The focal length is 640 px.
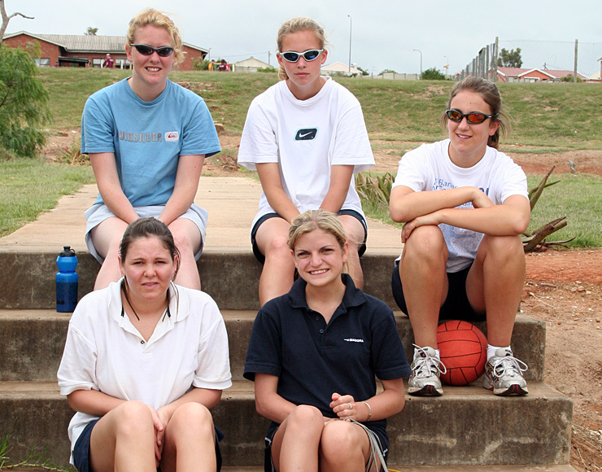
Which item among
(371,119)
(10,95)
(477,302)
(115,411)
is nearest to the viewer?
(115,411)

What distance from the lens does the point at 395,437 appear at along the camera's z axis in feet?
9.42

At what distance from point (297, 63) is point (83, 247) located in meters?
1.64

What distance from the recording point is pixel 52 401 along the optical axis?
9.09 feet

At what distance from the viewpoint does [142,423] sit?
213 centimetres

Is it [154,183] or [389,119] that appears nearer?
[154,183]

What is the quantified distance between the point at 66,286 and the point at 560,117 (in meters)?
27.3

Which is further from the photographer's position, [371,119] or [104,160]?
[371,119]

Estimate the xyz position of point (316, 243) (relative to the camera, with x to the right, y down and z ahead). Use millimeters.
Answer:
(62, 30, 2492)

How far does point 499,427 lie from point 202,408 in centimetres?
142

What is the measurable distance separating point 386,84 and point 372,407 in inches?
1322

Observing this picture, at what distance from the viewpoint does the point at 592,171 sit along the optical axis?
51.7 feet

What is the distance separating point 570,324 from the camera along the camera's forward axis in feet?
14.7

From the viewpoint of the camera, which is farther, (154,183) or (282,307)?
(154,183)

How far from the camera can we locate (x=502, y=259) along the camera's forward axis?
2912 mm

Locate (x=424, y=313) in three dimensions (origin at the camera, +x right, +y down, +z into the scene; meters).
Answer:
(0.58, 0.36, 2.98)

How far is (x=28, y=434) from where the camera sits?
2.78m

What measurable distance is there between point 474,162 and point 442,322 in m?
0.83

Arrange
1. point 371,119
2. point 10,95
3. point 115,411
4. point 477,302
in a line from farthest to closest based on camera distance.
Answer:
1. point 371,119
2. point 10,95
3. point 477,302
4. point 115,411

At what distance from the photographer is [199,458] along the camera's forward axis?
214cm

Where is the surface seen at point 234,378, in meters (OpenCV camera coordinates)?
(-0.33, 0.70, 3.13)

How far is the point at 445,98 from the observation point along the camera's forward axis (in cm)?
3123

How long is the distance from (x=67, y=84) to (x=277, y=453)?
33.8m
